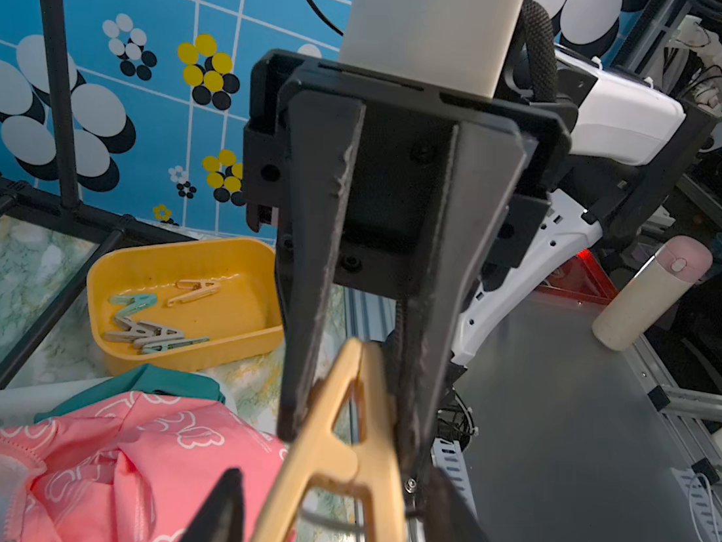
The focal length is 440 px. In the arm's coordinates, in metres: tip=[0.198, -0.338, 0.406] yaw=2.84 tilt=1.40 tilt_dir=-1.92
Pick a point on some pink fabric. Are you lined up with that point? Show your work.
Pink fabric: at (96, 483)
Spot straight below the gripper: (324, 491)
Gap right in the image ≈ -0.089 m
Gap up in the image ≈ 0.084 m
Image right, in the arm's axes = (cos(yaw), sin(yaw)) = (cos(2.84), sin(2.84)) = (-0.955, 0.297)
Image up, in the arm's axes = (-sin(yaw), cos(yaw)) = (-0.297, -0.955)
Move = gap right × image right + gap up × image up = -0.089 × (-0.955, 0.297) + 0.084 × (-0.297, -0.955) = (0.060, -0.107) m
Target = tip + move = (0.198, -0.338) + (0.060, -0.107) = (0.258, -0.445) m
Distance to move = √(0.060² + (-0.107)²) = 0.123 m
Lined up (within 0.02 m)? 0.123 ≥ 0.02, so no
